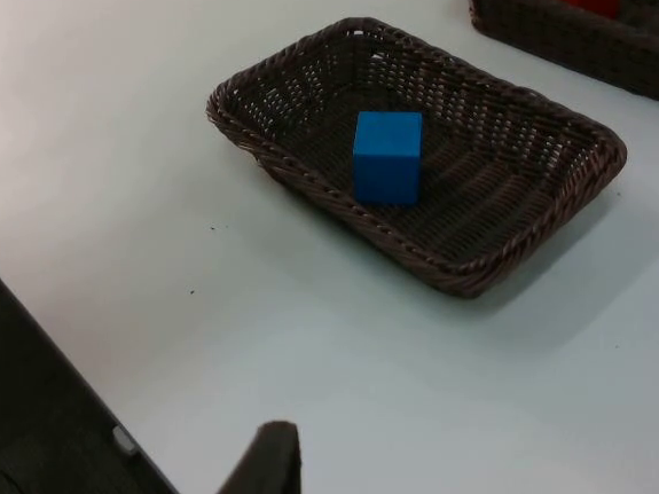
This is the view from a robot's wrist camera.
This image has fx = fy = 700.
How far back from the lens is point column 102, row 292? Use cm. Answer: 51.9 cm
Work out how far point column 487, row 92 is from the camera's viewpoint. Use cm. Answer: 57.0 cm
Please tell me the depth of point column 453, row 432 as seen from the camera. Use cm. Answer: 42.4 cm
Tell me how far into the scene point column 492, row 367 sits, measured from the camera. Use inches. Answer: 18.0 in
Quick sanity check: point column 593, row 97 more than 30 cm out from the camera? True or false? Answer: True
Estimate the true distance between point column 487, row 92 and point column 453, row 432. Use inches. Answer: 11.2 in
